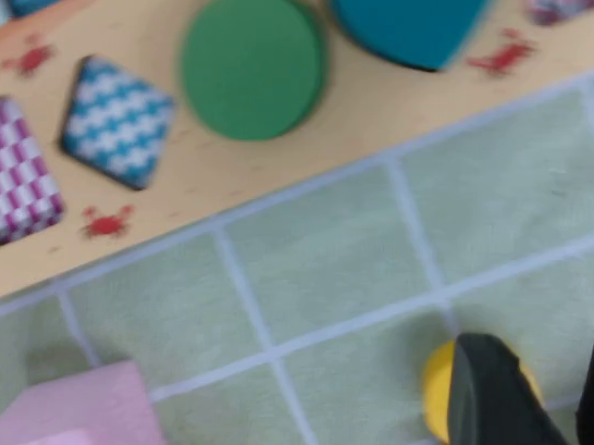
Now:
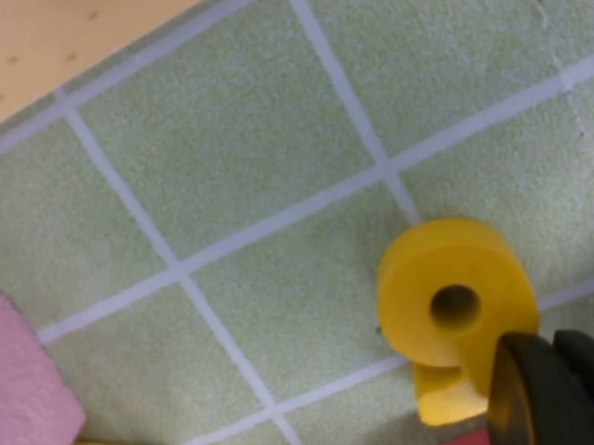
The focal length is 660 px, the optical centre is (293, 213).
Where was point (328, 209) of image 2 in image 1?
[393, 319]
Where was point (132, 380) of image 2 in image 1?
[217, 439]
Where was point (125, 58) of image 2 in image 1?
[266, 196]
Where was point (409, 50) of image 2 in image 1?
[465, 217]
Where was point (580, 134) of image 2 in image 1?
[574, 288]
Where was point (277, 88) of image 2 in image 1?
[370, 230]
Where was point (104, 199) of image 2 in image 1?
[228, 293]
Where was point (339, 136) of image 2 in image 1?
[409, 268]
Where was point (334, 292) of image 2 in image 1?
[389, 383]
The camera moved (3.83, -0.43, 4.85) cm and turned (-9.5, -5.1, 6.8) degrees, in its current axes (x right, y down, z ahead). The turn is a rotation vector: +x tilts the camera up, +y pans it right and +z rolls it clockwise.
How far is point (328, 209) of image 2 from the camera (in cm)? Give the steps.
In image 1: (393, 319)
Lens distortion: small
Without the rotation = (393, 319) rotated by (9.5, 5.1, -6.8) degrees = (458, 194)
Shift in x = 458 - 328 = 130 px
Pixels from centre = 458 - 293 = 165 px
Depth = (focal length × move right - pixels from centre × move ahead) / shift = (660 × 3.83 - 165 × 4.85) / 130 = (2527.8 - 800.25) / 130 = 1727.55 / 130 = 13.3 cm
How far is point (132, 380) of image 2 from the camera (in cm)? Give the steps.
In image 1: (217, 439)
Lens distortion: small
Without the rotation = (217, 439) rotated by (9.5, 5.1, -6.8) degrees = (298, 325)
Shift in x = 298 - 132 = 166 px
Pixels from centre = 298 - 293 = 5 px
Depth = (focal length × move right - pixels from centre × move ahead) / shift = (660 × 3.83 - 5 × 4.85) / 166 = (2527.8 - 24.25) / 166 = 2503.55 / 166 = 15.1 cm
